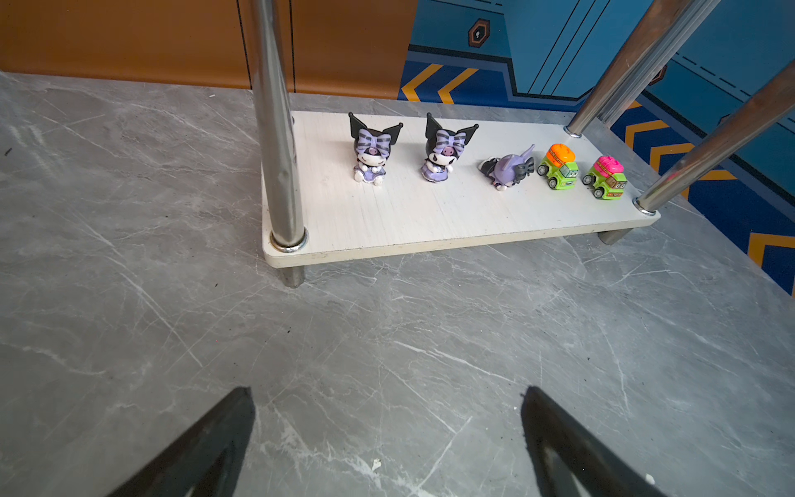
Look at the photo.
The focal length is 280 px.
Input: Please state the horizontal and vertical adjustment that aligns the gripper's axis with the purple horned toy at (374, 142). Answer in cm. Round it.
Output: left: 1 cm; up: 5 cm
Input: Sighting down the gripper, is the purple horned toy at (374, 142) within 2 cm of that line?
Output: no
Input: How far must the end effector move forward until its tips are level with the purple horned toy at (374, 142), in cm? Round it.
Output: 21 cm
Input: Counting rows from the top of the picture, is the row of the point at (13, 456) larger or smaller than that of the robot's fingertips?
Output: larger
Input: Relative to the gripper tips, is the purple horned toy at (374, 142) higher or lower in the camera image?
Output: higher
